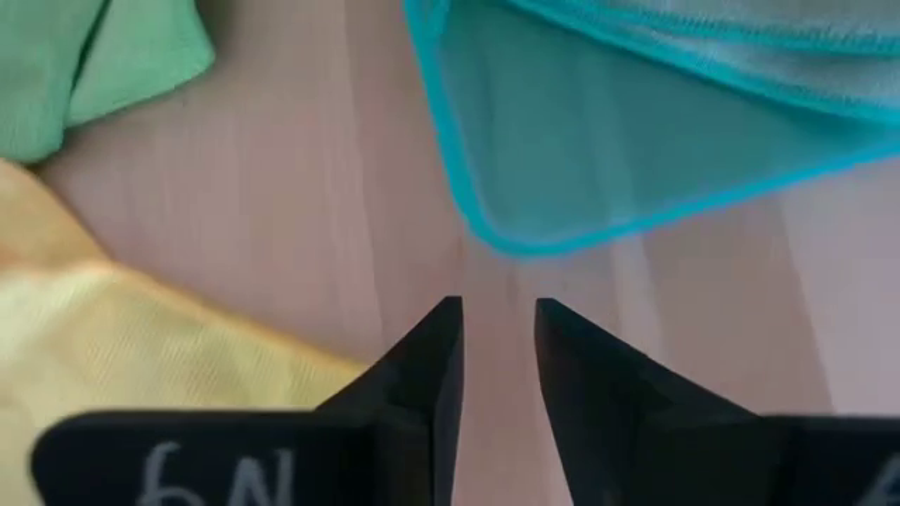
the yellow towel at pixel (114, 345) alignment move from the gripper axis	13.0 cm to the left, 3.2 cm down
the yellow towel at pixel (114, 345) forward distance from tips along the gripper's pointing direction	4.3 cm
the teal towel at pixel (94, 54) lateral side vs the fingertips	left
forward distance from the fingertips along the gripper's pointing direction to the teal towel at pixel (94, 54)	8.8 cm
